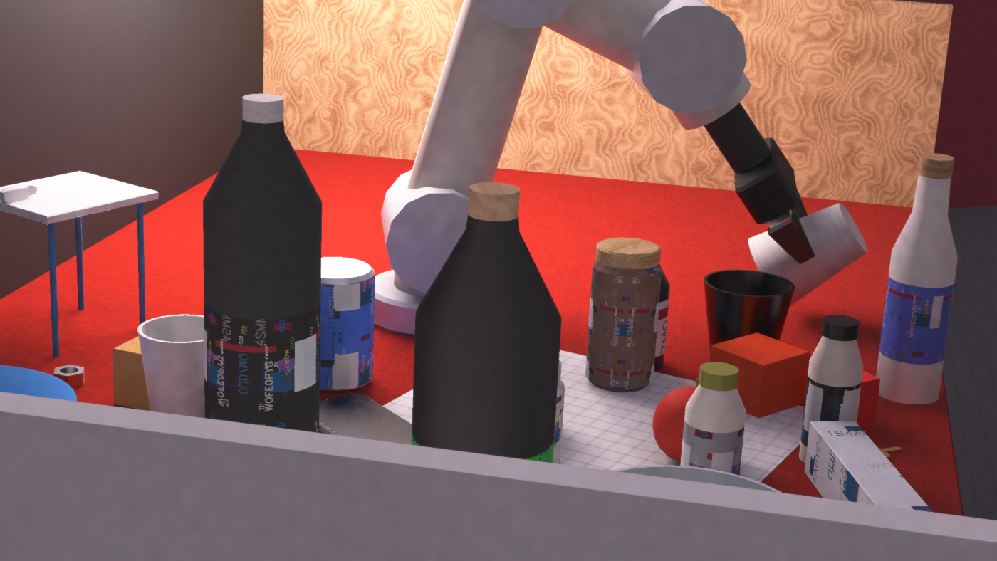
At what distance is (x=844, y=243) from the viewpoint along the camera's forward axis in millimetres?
1663

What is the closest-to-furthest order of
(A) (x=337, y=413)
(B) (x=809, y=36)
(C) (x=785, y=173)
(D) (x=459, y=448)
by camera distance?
(D) (x=459, y=448)
(A) (x=337, y=413)
(C) (x=785, y=173)
(B) (x=809, y=36)

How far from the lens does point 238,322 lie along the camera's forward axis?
117.5cm

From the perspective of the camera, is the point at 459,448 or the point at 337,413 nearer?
the point at 459,448

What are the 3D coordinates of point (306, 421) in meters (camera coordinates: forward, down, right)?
(1.219, 0.108, -0.146)

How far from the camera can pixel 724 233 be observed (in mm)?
2053

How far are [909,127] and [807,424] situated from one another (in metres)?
0.96

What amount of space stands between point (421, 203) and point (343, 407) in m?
0.26

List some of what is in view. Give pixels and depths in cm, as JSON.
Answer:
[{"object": "can", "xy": [346, 324], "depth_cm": 143.9}]

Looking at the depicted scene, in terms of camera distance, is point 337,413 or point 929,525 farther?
point 337,413

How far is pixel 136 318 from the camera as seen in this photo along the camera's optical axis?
1.63 m

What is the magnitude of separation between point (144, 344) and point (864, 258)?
990 millimetres

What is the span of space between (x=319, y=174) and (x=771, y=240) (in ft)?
2.59

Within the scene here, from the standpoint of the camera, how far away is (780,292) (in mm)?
1592

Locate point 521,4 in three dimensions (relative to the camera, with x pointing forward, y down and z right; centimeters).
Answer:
(153.3, -26.4, 2.2)

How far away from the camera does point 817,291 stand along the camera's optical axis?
1.83m

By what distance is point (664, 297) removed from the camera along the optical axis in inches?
60.43

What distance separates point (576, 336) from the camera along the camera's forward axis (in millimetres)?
1642
